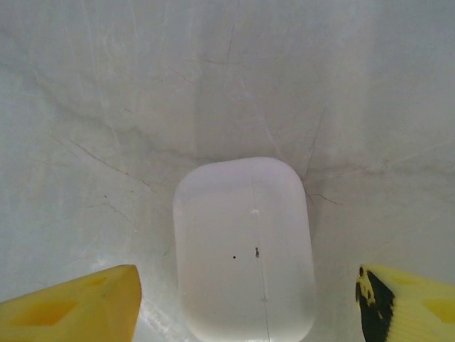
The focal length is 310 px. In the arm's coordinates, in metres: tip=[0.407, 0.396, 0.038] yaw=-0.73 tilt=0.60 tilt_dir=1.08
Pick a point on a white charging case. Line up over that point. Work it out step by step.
White charging case: at (245, 250)
Going straight down, the gripper lands at: (247, 281)
Error right in the picture: about 0.000 m
Error up in the picture: about 0.009 m
Picture right, in the arm's axes = (cos(yaw), sin(yaw)) = (cos(-0.73), sin(-0.73)) = (0.745, -0.667)
Picture up, in the arm's axes = (-sin(yaw), cos(yaw)) = (0.667, 0.745)
Move = error right * picture right + error up * picture up = 0.000 * (0.745, -0.667) + 0.009 * (0.667, 0.745) = (0.006, 0.007) m
Target = tip + move = (0.407, 0.396) + (0.006, 0.007) = (0.413, 0.403) m
Length of the move = sqrt(0.006^2 + 0.007^2) = 0.009 m
Already lined up (within 0.02 m)? 0.009 < 0.02, so yes
